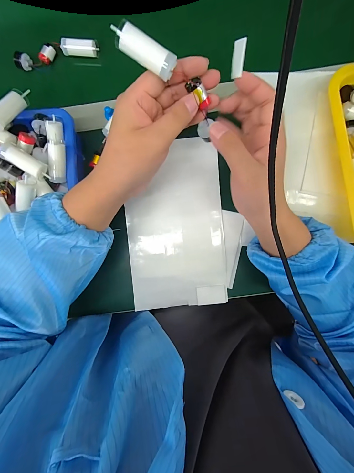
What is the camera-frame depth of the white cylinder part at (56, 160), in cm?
29.2
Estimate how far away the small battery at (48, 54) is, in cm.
34.9
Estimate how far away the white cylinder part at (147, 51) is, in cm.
19.3
